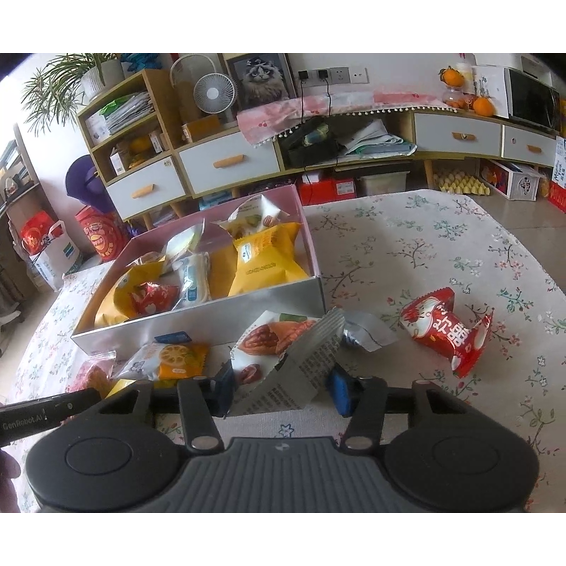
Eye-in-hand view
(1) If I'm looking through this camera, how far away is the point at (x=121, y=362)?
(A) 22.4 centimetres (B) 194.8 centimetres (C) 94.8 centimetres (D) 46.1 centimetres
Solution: A
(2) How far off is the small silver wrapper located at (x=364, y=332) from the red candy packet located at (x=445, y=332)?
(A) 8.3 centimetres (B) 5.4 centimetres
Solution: B
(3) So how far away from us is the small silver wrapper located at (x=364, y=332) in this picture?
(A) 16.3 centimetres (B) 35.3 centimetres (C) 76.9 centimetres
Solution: A
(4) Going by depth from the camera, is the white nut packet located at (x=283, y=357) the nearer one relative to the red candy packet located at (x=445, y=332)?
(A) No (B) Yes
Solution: B
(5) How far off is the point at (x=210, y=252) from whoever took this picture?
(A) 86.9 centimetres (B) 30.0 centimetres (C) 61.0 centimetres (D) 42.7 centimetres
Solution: B
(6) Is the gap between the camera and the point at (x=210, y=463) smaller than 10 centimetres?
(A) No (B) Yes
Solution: B
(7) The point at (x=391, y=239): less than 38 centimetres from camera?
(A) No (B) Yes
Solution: B
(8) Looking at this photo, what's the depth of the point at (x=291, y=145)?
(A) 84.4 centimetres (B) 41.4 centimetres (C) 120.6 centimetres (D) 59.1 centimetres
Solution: A
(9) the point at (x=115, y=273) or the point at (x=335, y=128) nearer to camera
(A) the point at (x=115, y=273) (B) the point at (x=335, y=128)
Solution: A
